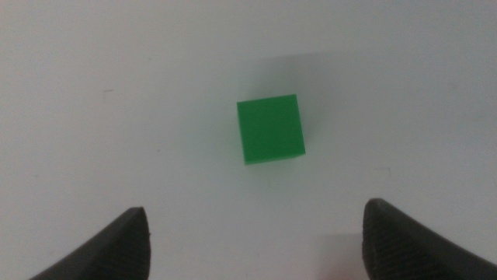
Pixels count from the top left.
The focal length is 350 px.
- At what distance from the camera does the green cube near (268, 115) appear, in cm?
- about 27.6 centimetres
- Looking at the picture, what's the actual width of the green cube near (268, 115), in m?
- about 0.048 metres
